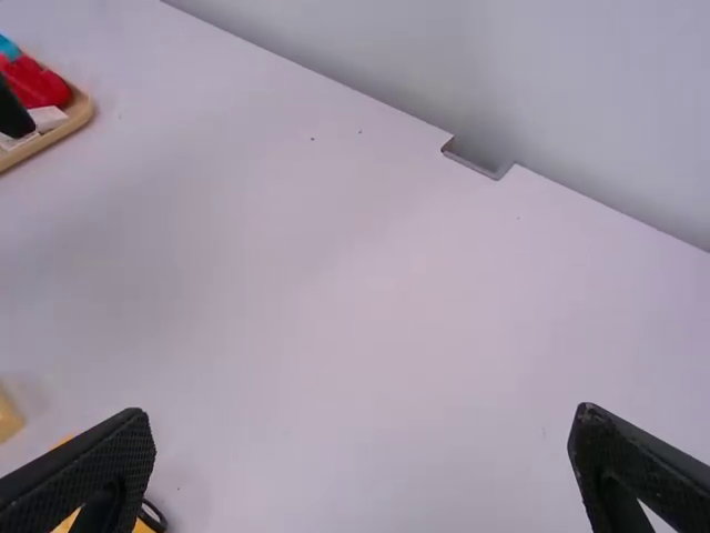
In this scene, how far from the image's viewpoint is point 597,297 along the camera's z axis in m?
0.323

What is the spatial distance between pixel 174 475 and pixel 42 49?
1.889ft

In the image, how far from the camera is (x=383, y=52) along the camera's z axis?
449 mm

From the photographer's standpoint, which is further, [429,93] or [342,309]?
[429,93]

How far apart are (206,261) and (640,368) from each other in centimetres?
32.8

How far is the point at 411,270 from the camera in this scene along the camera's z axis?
34.2 cm

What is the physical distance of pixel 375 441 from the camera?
0.271 metres

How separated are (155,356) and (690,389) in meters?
0.363

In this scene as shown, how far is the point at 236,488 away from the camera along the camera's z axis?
259 millimetres

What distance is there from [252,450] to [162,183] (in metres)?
0.263

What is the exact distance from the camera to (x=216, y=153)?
42.6 cm

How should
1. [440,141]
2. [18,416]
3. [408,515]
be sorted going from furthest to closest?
1. [440,141]
2. [18,416]
3. [408,515]

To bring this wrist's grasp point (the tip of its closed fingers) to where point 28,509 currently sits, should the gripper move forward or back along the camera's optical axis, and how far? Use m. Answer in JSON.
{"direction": "back", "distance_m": 0.033}

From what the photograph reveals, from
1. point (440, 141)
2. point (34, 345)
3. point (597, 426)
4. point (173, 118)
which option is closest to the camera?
point (597, 426)

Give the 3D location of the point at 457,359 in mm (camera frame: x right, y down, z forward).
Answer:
(70, 60, 299)

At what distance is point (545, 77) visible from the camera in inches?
14.01

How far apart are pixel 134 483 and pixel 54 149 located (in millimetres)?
470

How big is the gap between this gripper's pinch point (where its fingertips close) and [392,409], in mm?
196

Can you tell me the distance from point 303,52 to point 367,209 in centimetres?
26.9

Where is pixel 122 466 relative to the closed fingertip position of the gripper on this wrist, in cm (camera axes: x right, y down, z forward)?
(-4.6, 0.3, -1.1)

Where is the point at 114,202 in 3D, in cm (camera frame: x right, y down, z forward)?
(-22.1, -6.3, 39.5)

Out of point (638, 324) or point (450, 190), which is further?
point (450, 190)

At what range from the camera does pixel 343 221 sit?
0.372 m

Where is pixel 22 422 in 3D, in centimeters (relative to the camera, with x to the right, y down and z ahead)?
(-22.0, 10.0, 28.5)

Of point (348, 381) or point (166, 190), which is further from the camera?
point (166, 190)

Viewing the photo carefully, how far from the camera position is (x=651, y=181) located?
354mm

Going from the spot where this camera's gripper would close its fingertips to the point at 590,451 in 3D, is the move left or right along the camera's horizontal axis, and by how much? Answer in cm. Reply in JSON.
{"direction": "right", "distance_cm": 4.6}
